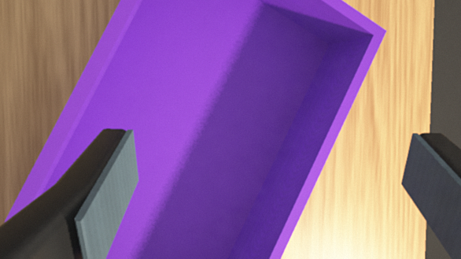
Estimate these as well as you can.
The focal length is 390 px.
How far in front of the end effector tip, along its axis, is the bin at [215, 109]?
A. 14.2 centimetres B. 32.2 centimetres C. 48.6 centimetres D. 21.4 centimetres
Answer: A
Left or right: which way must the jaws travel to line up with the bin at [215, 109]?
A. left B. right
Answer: A
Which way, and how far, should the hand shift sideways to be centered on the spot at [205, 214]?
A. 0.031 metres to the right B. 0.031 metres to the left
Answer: B
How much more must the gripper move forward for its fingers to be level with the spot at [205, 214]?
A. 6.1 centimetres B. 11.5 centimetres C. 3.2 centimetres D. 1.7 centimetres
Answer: B
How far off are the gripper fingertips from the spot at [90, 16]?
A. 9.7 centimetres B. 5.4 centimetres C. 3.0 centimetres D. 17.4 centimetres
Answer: D
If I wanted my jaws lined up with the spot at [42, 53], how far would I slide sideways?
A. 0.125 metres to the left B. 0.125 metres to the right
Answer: A
